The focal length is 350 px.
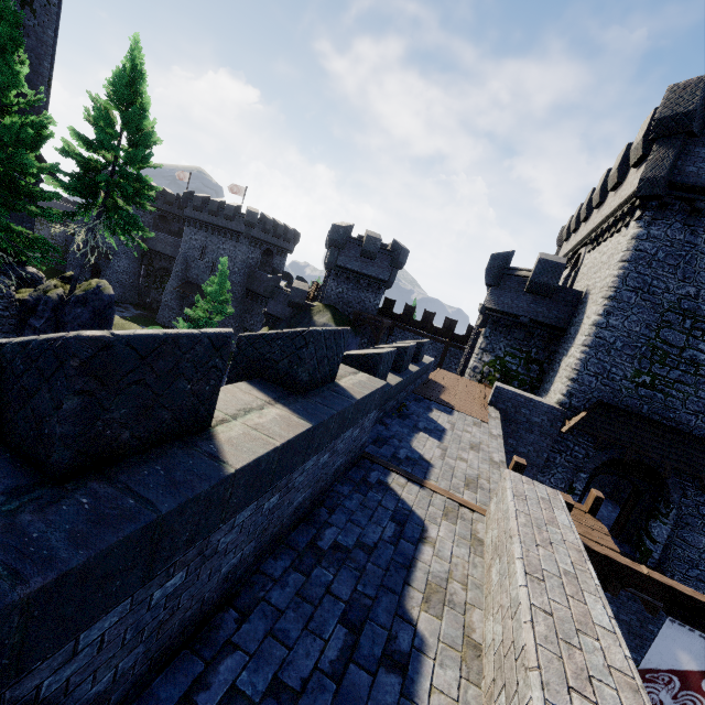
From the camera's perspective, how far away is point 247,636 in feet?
10.9

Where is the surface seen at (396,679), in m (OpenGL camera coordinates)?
(0.42, -3.13, -3.38)

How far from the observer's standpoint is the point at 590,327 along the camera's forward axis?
14.9 meters

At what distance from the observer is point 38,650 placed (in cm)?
174

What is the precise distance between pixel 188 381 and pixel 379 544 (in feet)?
12.3

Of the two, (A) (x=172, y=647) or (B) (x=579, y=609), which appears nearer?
(A) (x=172, y=647)

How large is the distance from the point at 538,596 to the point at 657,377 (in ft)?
47.6

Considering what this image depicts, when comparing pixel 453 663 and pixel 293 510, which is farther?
pixel 293 510

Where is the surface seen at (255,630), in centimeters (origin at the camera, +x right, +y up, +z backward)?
(-94, -268, -339)

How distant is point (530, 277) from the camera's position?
18688mm

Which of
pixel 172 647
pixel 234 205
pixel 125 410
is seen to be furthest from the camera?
pixel 234 205

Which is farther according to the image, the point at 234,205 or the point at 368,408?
the point at 234,205

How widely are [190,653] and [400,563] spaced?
2.78 m

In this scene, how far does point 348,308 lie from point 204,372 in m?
28.7

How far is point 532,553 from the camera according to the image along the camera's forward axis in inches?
166

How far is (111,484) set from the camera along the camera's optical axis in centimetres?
234

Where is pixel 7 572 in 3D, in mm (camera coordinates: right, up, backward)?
(-1602, -1019, -1635)

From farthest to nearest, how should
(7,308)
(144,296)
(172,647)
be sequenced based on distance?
(144,296) > (7,308) > (172,647)

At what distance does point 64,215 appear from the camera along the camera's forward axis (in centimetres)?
1750

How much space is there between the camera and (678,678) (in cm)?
557

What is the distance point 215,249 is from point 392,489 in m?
44.5

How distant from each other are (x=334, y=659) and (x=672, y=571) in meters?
17.9

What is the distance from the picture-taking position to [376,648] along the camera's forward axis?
11.8 feet
